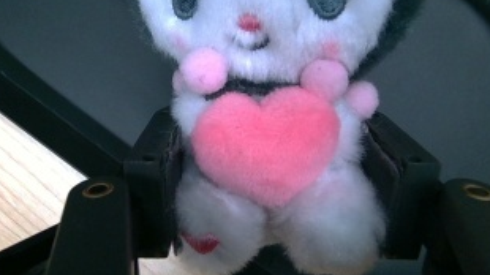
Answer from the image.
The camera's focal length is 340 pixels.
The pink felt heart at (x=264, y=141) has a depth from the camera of 6 cm.
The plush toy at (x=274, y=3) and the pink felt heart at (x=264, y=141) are 2 cm apart.
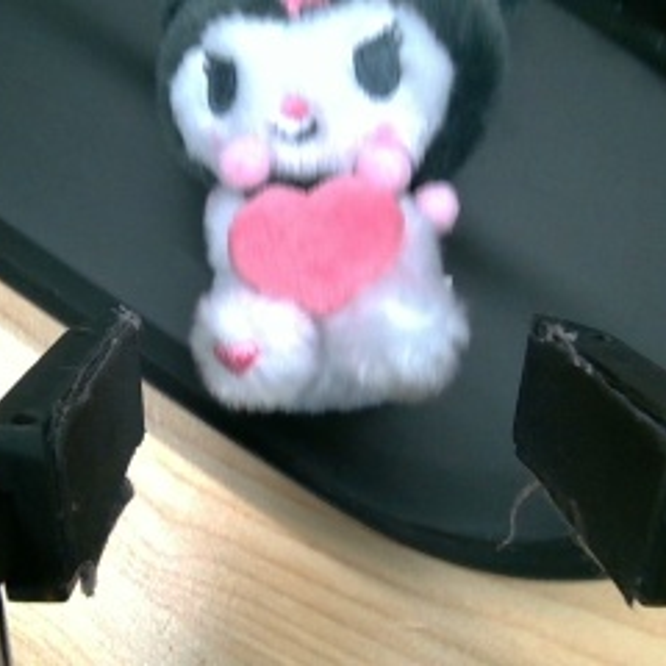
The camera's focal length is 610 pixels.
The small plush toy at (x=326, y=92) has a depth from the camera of 11 cm.
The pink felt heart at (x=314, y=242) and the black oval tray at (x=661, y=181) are 11 cm apart.
